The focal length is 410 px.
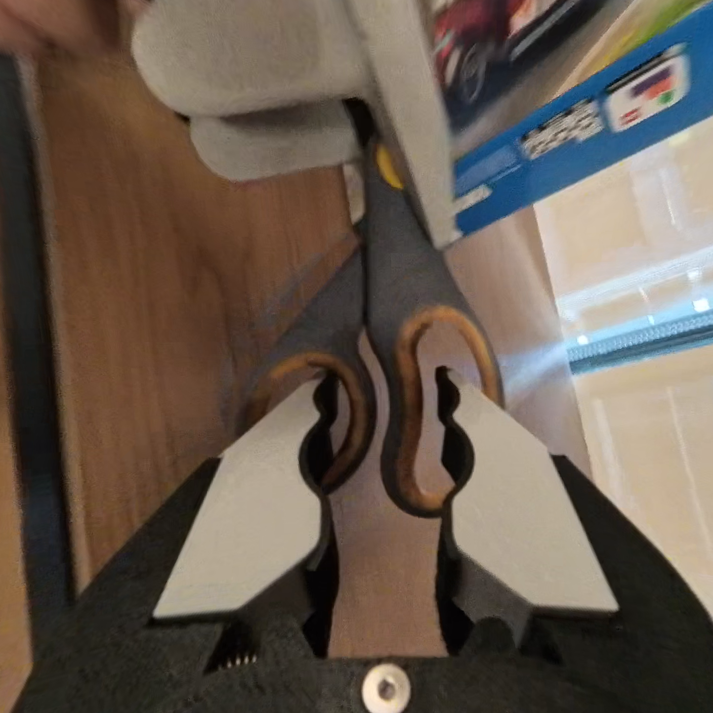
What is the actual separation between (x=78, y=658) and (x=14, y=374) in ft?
0.41

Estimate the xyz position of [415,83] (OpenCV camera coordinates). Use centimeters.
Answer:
(1.4, -5.8, 9.6)

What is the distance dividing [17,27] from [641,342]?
2.054 ft

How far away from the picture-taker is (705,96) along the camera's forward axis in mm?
193

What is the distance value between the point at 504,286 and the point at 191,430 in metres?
0.39

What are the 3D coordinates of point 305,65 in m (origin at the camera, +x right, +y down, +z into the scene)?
(-0.010, -0.061, 0.098)

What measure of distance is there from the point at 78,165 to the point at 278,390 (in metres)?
0.10

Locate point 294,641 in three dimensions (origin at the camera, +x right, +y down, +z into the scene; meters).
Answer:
(-0.009, 0.041, 0.054)

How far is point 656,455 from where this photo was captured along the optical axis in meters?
0.50

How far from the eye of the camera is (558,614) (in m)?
0.06

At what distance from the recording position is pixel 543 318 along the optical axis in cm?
54.0

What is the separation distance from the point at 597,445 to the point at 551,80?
1.667 feet

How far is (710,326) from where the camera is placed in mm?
479

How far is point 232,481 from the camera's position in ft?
0.28

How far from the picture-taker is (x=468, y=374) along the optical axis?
321mm

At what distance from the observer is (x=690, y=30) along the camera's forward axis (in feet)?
0.54

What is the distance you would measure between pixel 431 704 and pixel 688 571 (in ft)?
2.09

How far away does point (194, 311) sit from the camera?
17.0 centimetres
